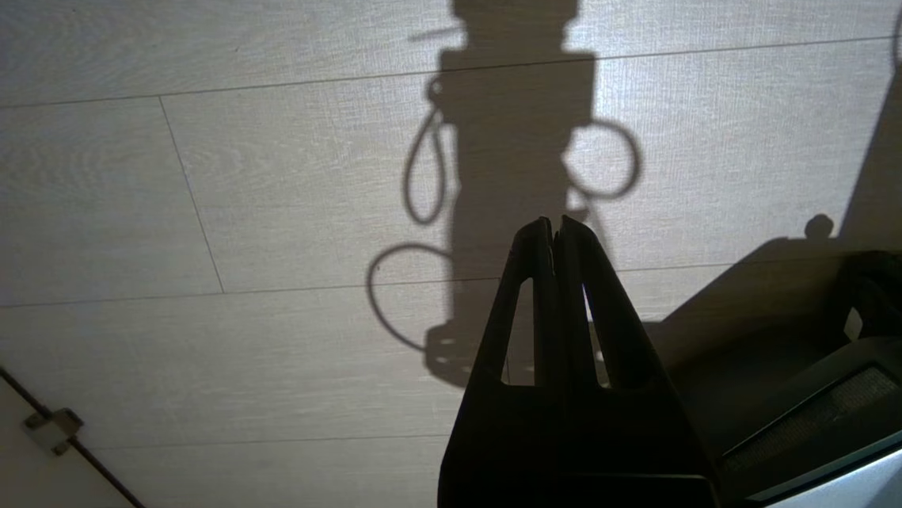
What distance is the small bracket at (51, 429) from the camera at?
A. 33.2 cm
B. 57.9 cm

B

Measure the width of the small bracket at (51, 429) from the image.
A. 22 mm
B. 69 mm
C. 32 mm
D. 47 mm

D

